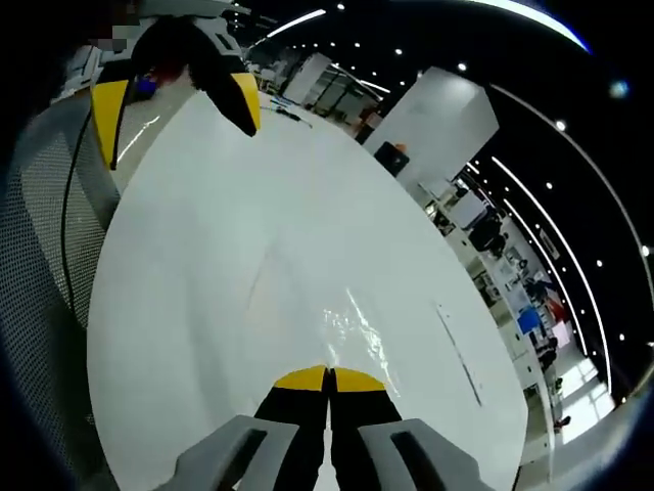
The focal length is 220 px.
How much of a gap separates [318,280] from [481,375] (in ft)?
1.728

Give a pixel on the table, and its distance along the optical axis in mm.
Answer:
[184,266], 188 mm

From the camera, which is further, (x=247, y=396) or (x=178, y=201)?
(x=178, y=201)

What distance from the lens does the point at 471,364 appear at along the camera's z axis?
408 millimetres

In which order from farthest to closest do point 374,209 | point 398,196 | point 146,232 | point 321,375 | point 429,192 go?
point 429,192 > point 398,196 > point 374,209 > point 146,232 > point 321,375

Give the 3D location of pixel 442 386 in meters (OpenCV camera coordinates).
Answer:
(0.208, 0.228, 0.299)

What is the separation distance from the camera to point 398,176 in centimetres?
233.6

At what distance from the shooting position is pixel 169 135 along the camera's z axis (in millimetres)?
291

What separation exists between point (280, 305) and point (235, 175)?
24.7 cm

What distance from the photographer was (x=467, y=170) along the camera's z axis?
13.116ft

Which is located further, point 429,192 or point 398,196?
point 429,192

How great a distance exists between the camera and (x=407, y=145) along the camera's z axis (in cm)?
214.6

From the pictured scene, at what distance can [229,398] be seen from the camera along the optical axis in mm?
139

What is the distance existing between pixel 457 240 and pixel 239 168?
6.906ft

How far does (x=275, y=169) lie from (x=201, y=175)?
0.181 meters

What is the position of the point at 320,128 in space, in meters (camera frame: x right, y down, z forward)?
(-0.040, -0.747, 1.069)

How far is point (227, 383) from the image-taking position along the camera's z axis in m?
0.147

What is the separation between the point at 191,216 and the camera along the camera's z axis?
22.9 cm
